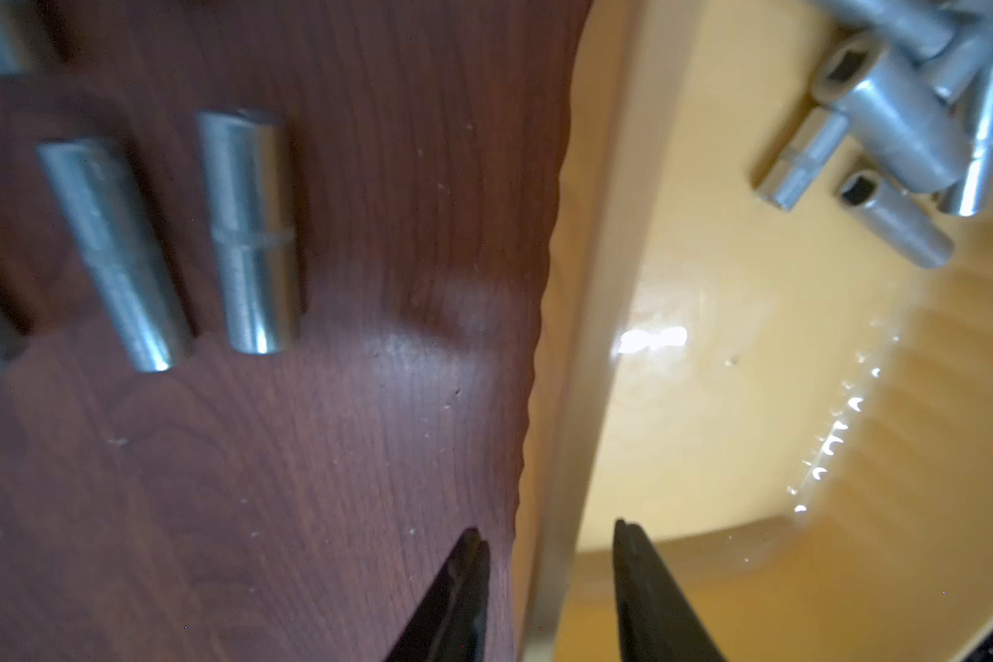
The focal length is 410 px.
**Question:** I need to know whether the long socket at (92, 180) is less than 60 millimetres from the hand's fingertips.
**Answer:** Nope.

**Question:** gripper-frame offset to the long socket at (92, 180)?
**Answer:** Left 90 millimetres, up 72 millimetres and forward 18 millimetres.

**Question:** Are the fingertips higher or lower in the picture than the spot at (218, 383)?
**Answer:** Lower.

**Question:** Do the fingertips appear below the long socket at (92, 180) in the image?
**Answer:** Yep.

